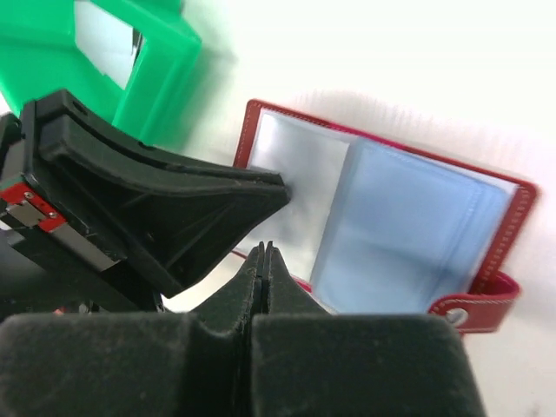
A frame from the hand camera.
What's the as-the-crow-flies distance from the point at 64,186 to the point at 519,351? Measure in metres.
about 0.206m
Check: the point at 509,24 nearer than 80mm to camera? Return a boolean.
false
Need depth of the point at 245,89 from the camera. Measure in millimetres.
about 216mm
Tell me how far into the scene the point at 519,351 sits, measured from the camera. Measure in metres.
about 0.157m
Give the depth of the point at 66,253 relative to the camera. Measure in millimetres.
about 125mm
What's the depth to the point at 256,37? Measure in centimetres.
about 20.4cm
